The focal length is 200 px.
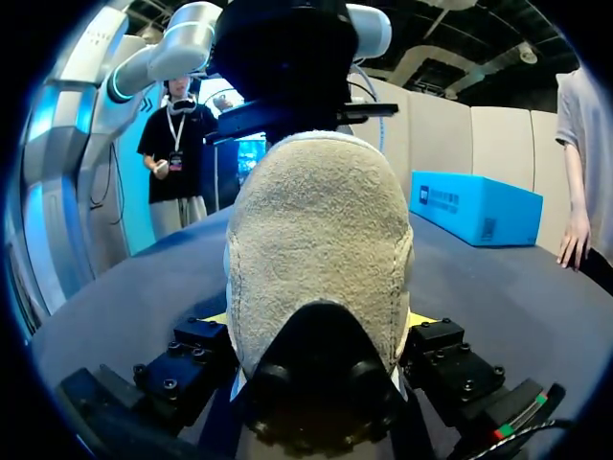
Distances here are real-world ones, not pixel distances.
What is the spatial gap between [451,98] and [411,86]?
1152 millimetres

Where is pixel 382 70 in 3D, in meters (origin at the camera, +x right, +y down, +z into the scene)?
(1.556, -4.108, 3.575)

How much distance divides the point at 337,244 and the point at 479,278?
0.262 metres

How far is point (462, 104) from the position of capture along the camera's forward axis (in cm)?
150.1

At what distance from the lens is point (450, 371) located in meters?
0.046

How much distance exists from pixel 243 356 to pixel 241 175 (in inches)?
88.05

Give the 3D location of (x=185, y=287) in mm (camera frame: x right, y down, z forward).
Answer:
(-151, 59, 185)

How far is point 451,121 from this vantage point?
1.584 metres

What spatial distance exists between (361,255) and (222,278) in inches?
7.88

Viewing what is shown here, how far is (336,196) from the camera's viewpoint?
68 mm

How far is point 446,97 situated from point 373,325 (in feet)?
19.852

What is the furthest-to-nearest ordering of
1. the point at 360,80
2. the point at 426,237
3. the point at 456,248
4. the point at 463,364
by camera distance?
the point at 360,80 → the point at 426,237 → the point at 456,248 → the point at 463,364

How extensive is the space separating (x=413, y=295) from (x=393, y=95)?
209.8cm

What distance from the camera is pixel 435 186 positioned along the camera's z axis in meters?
0.477

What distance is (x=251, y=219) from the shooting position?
0.233 feet

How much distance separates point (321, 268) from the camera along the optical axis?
65 mm

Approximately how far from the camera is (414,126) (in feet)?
5.527

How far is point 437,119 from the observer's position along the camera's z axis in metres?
1.607

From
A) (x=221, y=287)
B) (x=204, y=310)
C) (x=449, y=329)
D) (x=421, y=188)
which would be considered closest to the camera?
(x=449, y=329)

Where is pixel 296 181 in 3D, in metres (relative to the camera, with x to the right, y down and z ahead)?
(-0.008, -0.019, 0.068)

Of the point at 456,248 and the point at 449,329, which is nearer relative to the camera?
the point at 449,329

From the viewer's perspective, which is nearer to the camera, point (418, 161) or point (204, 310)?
point (204, 310)

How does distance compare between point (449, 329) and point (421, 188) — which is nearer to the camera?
point (449, 329)
